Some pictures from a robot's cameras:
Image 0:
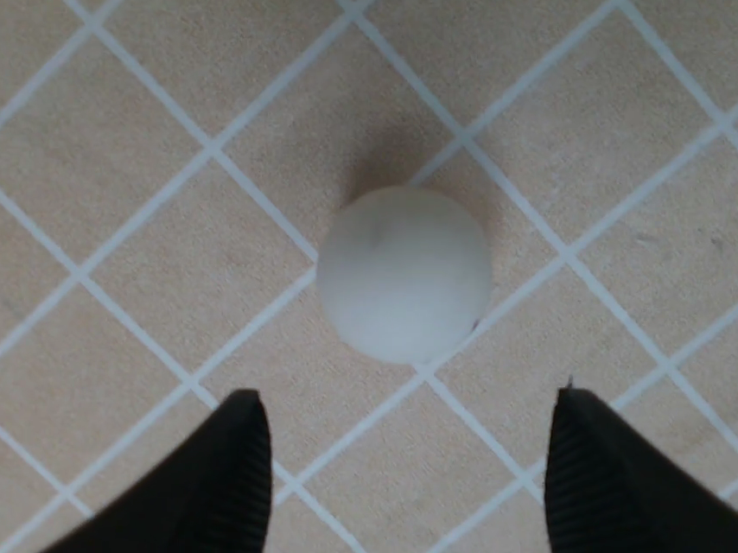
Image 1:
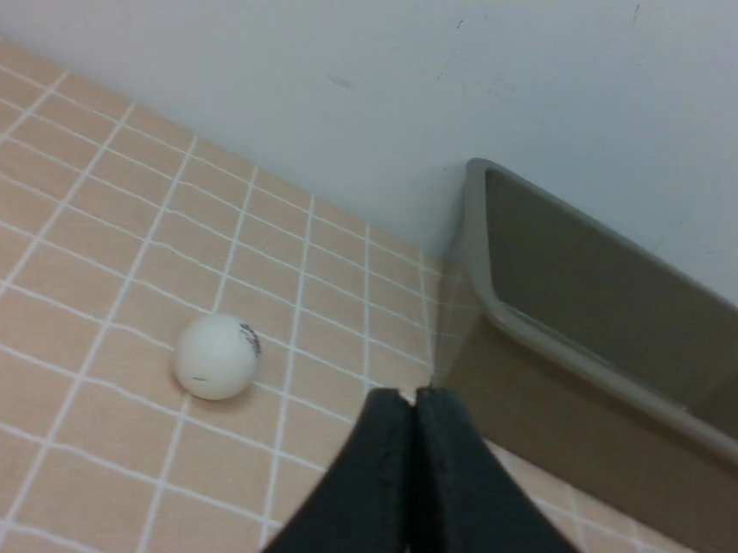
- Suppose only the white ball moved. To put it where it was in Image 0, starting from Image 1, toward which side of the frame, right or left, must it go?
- Right
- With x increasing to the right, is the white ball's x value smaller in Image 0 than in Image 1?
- No
